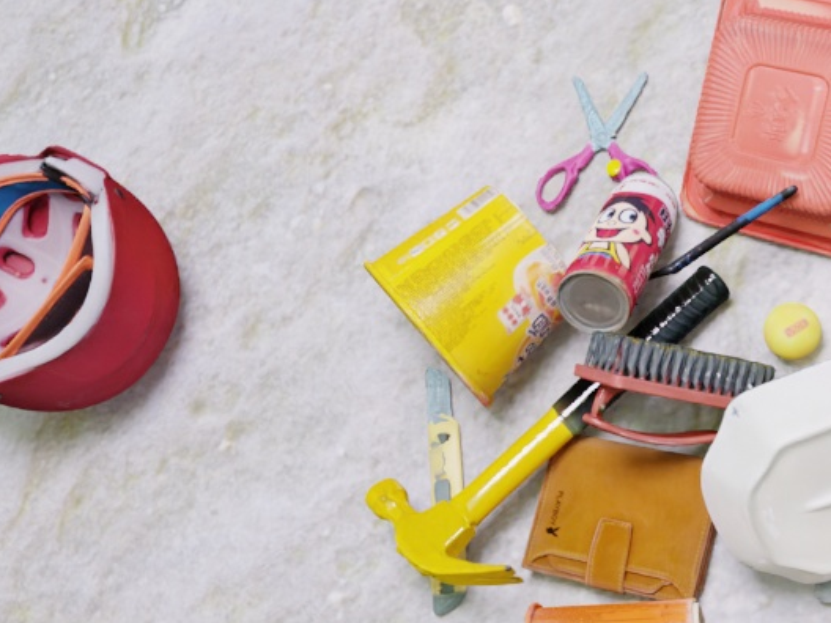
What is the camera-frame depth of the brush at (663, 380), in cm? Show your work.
Edges: (589, 342), (773, 379)
True size across the line of sight ≈ 12.8 cm
Size in pixels = √((773 - 589)² + (379 - 342)²) = 188 px
Focal length ≈ 1440 px
Distance from the camera = focal length · true size / size in pixels = 1440 · 12.8 / 188 = 98.0 cm
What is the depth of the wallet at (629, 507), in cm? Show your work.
Edges: (537, 503), (714, 539)
True size across the line of sight ≈ 12.8 cm
Size in pixels = √((714 - 537)² + (539 - 503)²) = 181 px
Distance from the camera = focal length · true size / size in pixels = 1440 · 12.8 / 181 = 101.8 cm
